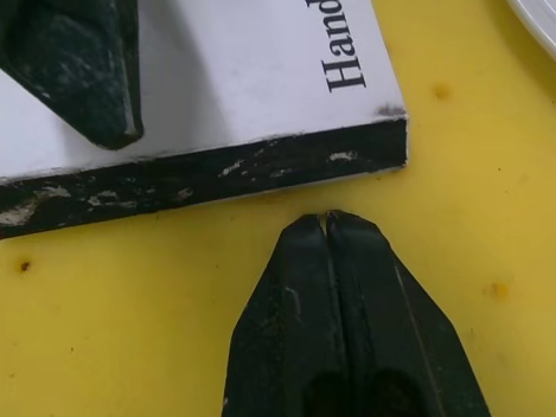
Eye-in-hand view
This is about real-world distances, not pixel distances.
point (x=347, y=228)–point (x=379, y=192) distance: 2.0 centimetres
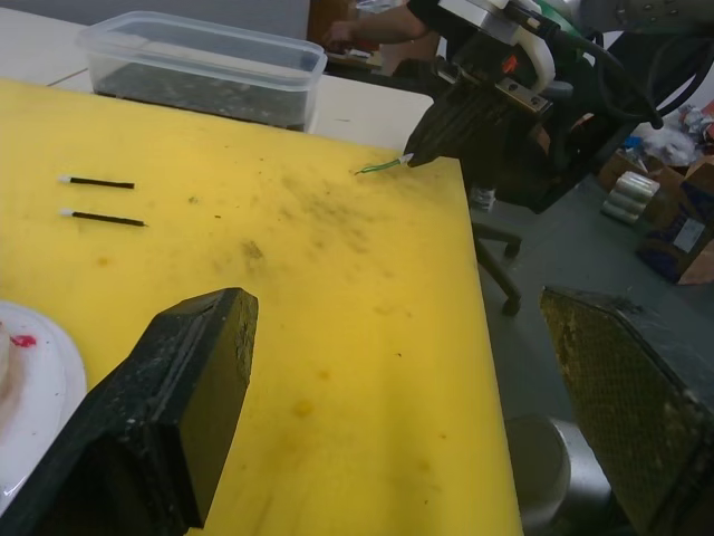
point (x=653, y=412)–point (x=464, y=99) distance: 29.5 centimetres
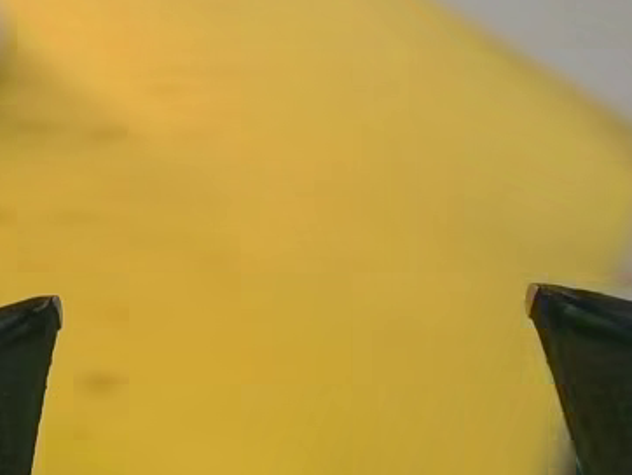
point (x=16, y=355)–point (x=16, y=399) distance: 0.5 centimetres
